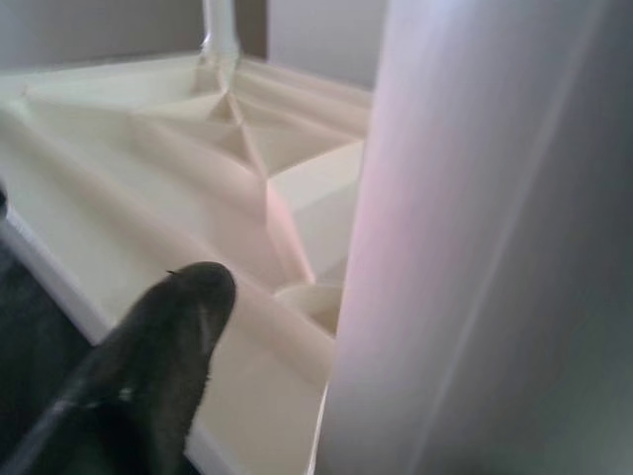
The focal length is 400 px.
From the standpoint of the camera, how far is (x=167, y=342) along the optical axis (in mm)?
67

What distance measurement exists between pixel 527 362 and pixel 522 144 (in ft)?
0.107

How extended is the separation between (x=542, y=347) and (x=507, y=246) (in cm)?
1.8

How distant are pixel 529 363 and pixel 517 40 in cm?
4.4

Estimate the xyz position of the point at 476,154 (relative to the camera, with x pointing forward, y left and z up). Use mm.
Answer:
(43, -17, 8)

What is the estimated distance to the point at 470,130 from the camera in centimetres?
4.1

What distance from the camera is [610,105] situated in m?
0.039

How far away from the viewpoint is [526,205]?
0.154 ft

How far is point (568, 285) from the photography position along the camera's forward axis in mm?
51

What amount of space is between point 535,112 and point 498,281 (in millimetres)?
22

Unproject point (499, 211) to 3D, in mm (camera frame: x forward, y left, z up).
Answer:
(48, -22, 3)

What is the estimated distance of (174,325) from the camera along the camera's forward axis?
71mm

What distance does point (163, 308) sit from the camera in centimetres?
7.3

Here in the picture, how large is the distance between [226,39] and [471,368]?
1.702ft

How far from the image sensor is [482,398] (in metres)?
0.060

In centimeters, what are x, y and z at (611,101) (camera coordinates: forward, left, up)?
(3.9, -2.8, 1.3)

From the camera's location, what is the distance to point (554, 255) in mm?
48
